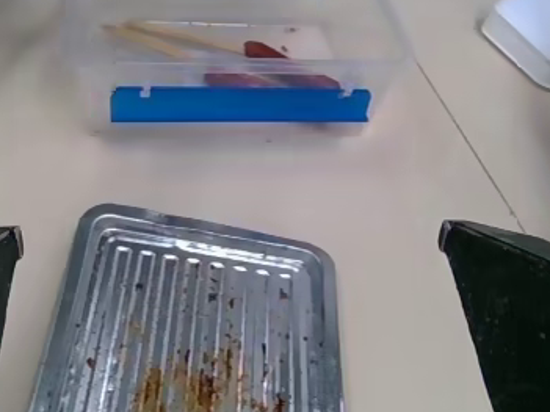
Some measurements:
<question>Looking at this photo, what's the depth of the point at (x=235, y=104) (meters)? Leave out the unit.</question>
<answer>0.335</answer>
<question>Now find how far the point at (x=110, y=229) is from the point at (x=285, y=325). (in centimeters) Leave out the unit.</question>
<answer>10.0</answer>
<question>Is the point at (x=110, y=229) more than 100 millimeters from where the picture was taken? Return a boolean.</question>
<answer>True</answer>
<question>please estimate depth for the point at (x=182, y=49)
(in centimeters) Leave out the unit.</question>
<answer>42.5</answer>
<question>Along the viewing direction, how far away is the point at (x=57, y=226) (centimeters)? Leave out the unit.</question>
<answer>31.3</answer>
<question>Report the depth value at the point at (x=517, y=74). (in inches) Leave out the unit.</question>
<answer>18.7</answer>
